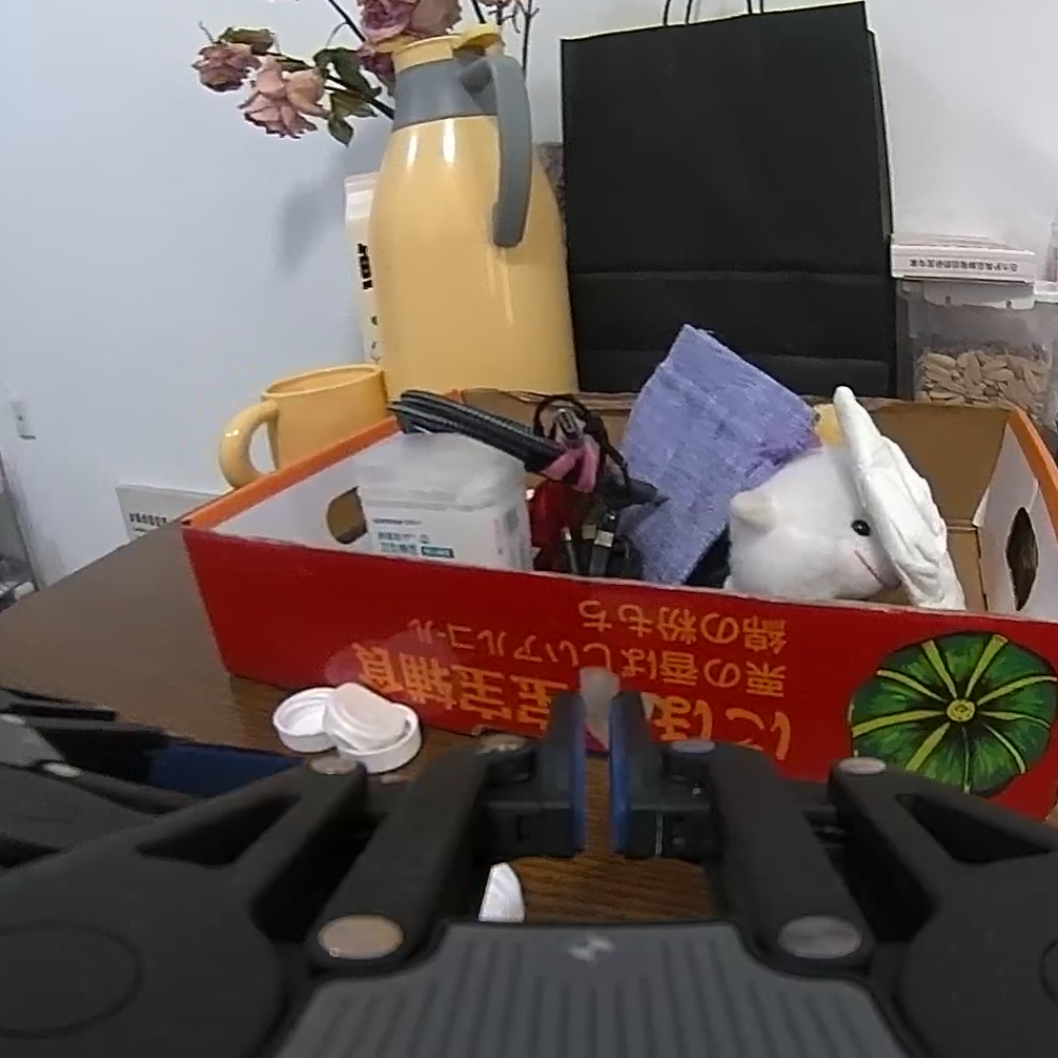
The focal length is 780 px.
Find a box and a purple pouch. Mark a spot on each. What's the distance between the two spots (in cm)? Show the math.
Box: pixel (979, 696), depth ≈ 18.6 cm
Purple pouch: pixel (710, 426), depth ≈ 31.6 cm
Difference in the image plane ≈ 10.1 cm
Depth difference = 31.6 − 18.6 = 13.0 cm
Straight-line distance = √(difference in the image plane² + depth difference²) = √(10.1² + 13.0²) = 16.5 cm
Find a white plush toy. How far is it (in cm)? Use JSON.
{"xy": [845, 521], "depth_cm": 25.1}
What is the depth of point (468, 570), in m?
0.231
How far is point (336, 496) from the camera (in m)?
0.371
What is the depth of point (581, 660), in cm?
23.0
